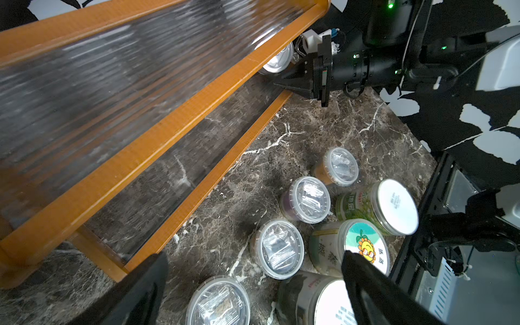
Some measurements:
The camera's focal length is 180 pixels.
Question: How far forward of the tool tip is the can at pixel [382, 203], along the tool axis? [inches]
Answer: 6.5 inches

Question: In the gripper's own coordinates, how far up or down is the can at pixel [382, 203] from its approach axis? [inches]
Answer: down: 4.1 inches

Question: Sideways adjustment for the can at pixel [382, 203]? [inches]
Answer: right: 7.9 inches

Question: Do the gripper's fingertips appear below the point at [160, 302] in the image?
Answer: no

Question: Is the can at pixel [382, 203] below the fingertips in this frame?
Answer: no

